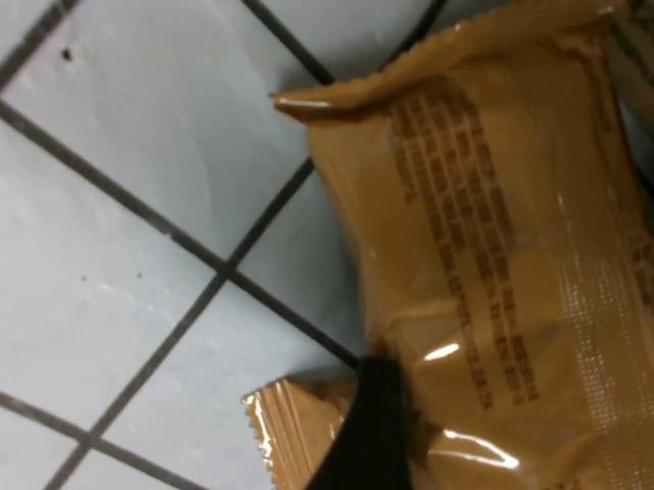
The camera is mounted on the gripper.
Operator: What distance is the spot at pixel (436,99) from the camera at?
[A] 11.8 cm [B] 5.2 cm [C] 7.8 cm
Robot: [A] 11.8 cm
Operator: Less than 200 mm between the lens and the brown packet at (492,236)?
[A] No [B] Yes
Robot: [B] Yes
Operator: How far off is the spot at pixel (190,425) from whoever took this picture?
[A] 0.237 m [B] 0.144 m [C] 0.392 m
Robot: [B] 0.144 m
